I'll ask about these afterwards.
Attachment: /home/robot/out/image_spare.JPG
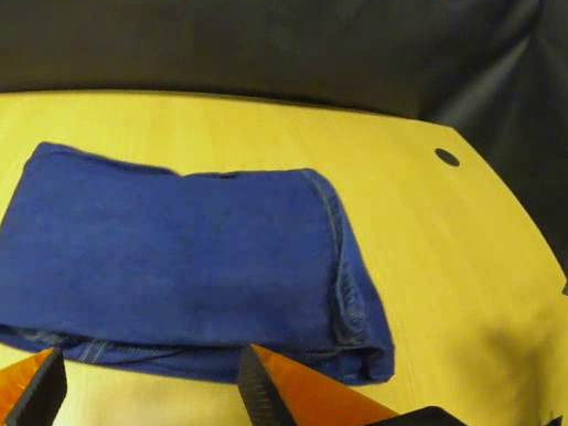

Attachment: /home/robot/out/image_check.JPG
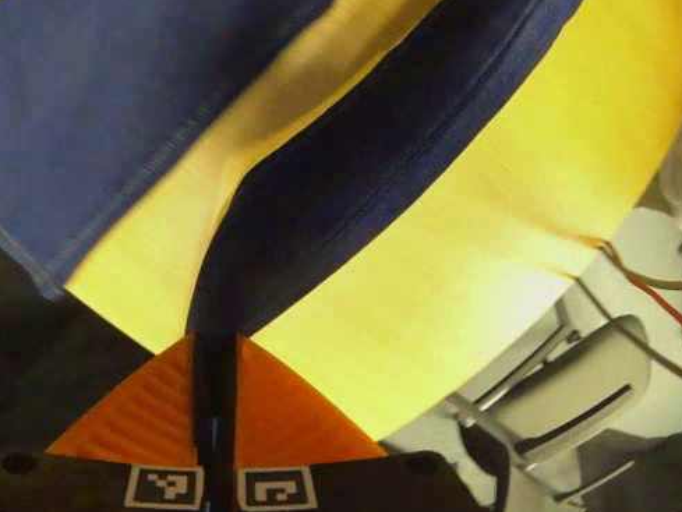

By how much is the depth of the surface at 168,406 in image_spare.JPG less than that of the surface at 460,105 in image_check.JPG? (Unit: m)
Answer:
0.060 meters
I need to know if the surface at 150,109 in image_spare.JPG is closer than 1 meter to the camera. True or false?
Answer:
true
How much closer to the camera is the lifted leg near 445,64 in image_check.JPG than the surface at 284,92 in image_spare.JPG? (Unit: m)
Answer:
0.312 meters
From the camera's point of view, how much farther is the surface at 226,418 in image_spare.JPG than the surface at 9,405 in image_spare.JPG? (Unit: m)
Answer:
0.135 meters
